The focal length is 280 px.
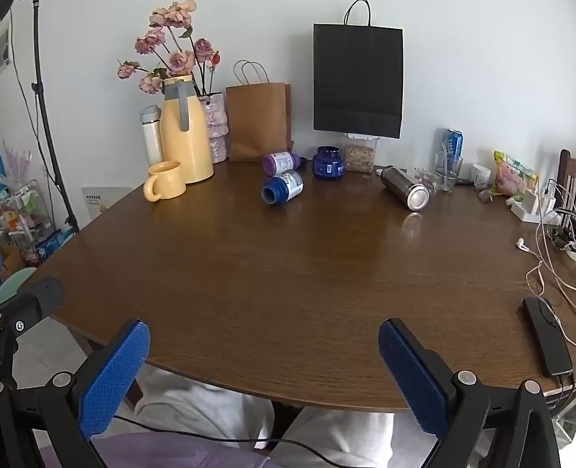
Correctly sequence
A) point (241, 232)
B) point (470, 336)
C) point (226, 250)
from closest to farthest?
point (470, 336) → point (226, 250) → point (241, 232)

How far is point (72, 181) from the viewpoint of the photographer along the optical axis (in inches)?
45.98

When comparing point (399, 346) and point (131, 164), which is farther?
point (131, 164)

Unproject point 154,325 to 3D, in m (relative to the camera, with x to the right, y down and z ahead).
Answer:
(-0.176, 0.123, 0.322)

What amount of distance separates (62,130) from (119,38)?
621mm

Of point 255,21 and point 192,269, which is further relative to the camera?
point 255,21

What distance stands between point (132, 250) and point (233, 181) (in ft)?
1.159

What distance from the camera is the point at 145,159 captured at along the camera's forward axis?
1.017 m

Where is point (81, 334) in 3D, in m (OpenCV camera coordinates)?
(-0.296, 0.147, 0.297)

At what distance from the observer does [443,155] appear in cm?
69.1

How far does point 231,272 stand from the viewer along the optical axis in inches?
16.58

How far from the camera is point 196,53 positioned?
61.5 cm

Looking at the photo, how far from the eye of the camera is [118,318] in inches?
12.78

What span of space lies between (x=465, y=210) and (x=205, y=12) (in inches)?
39.31

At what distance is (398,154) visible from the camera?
0.833m

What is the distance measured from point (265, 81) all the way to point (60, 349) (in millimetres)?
1548

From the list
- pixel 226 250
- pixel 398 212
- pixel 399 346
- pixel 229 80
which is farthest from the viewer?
pixel 229 80

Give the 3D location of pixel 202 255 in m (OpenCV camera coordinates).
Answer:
(-0.146, 0.036, 0.455)

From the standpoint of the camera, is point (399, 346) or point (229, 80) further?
point (229, 80)

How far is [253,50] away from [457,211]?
2.498ft

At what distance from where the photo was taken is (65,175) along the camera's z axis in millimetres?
1156

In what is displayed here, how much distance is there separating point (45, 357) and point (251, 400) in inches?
52.55

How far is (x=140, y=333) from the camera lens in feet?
0.310
